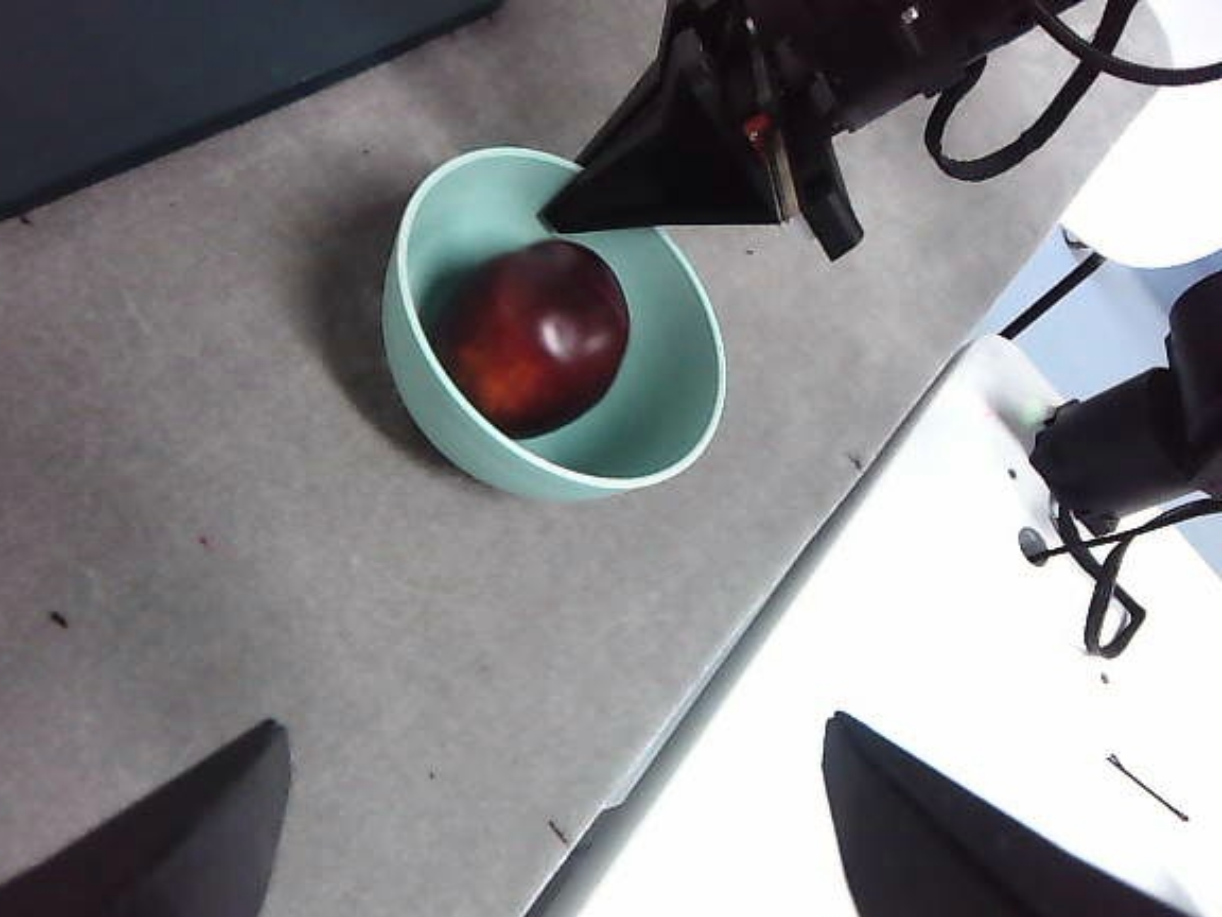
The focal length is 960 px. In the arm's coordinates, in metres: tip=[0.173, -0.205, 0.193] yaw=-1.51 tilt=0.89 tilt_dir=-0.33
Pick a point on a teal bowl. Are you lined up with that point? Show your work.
Teal bowl: at (682, 425)
Where the gripper would land, going straight down: (294, 870)
Error right in the picture ≈ 0.101 m
Error up in the picture ≈ 0.137 m
Picture right, in the arm's axes = (cos(yaw), sin(yaw)) = (cos(-1.51), sin(-1.51)) = (0.061, -0.998)
Picture up, in the arm's axes = (-sin(yaw), cos(yaw)) = (0.998, 0.061)
Move = error right · picture right + error up · picture up = 0.101 · (0.061, -0.998) + 0.137 · (0.998, 0.061) = (0.143, -0.092) m
Goal = tip + move = (0.173, -0.205) + (0.143, -0.092) = (0.316, -0.297) m
Length of the move = √(0.143² + (-0.092)²) = 0.170 m
Lined up (within 0.02 m)? 0.170 ≥ 0.02, so no
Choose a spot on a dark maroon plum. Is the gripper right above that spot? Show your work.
Dark maroon plum: at (527, 338)
Where the gripper would land, going straight down: (294, 870)
Error right in the picture ≈ 0.040 m
Error up in the picture ≈ 0.149 m
Picture right, in the arm's axes = (cos(yaw), sin(yaw)) = (cos(-1.51), sin(-1.51)) = (0.061, -0.998)
Picture up, in the arm's axes = (-sin(yaw), cos(yaw)) = (0.998, 0.061)
Move = error right · picture right + error up · picture up = 0.040 · (0.061, -0.998) + 0.149 · (0.998, 0.061) = (0.151, -0.031) m
Goal = tip + move = (0.173, -0.205) + (0.151, -0.031) = (0.324, -0.236) m
Length of the move = √(0.151² + (-0.031)²) = 0.154 m
Lined up (within 0.02 m)? 0.154 ≥ 0.02, so no
